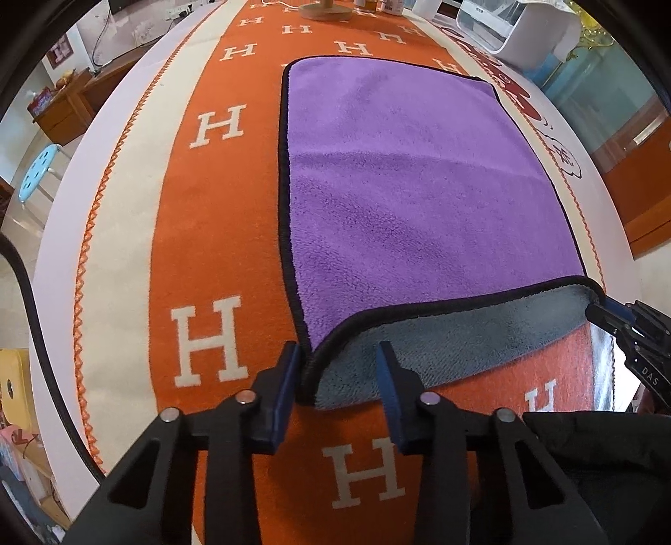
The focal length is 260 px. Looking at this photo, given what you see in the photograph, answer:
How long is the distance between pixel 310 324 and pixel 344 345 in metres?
0.024

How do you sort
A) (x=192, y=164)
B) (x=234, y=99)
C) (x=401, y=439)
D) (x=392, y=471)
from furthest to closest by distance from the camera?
(x=234, y=99), (x=192, y=164), (x=392, y=471), (x=401, y=439)

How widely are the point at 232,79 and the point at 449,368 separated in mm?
318

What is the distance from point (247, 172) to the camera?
159mm

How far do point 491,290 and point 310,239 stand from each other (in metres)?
0.124

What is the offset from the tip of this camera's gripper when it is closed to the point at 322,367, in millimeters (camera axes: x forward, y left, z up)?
(-20, 5, -2)

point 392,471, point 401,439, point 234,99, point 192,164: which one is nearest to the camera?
point 401,439

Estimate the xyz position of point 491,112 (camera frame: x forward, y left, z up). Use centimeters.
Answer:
(22.0, -19.3, 21.1)

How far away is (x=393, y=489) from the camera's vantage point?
11.6cm

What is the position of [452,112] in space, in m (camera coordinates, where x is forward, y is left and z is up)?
(0.203, -0.122, 0.176)

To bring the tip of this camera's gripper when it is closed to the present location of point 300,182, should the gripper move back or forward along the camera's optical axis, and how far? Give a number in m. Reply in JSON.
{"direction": "forward", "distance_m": 0.025}

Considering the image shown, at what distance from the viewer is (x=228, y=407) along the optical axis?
70mm

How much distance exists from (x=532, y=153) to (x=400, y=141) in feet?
0.636

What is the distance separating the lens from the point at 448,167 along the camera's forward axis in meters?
0.177

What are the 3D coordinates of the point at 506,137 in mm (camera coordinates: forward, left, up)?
(209, -195, 166)

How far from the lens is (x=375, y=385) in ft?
0.394

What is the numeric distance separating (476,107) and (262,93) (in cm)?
23.9

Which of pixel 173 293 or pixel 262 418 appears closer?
pixel 262 418

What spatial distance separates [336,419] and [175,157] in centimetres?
21.7

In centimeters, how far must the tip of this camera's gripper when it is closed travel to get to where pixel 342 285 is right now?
3.5

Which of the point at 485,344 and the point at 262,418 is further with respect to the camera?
the point at 485,344

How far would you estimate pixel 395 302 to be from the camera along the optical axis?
141 millimetres

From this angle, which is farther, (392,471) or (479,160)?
(479,160)

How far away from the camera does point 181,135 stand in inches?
6.48

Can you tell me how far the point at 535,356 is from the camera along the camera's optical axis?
0.487 feet

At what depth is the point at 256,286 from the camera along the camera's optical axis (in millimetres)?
140

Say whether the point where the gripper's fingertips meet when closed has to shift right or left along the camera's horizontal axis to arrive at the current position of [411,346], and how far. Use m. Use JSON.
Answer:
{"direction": "right", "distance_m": 0.040}
